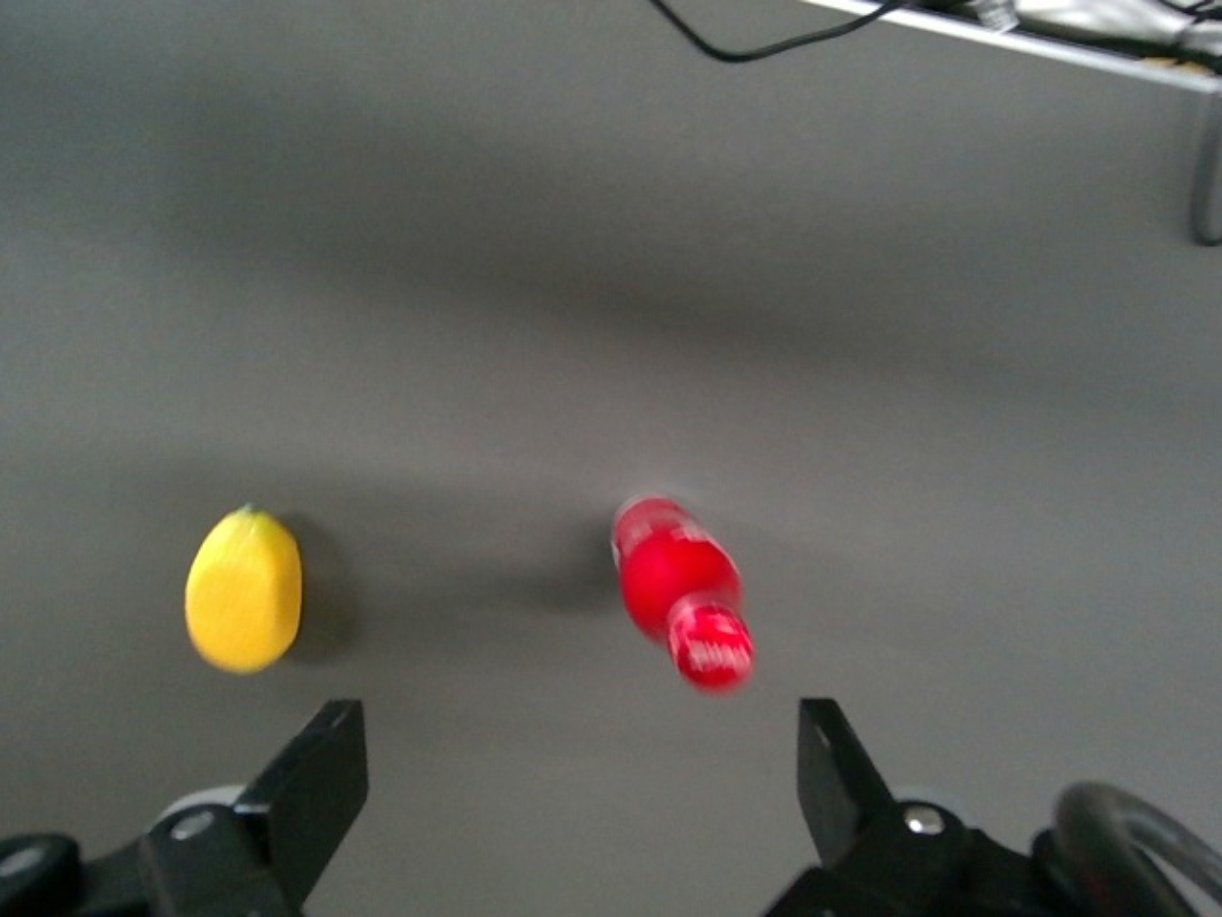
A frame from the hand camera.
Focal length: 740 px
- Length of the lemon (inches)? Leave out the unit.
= 3.3
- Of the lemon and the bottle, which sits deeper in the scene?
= lemon
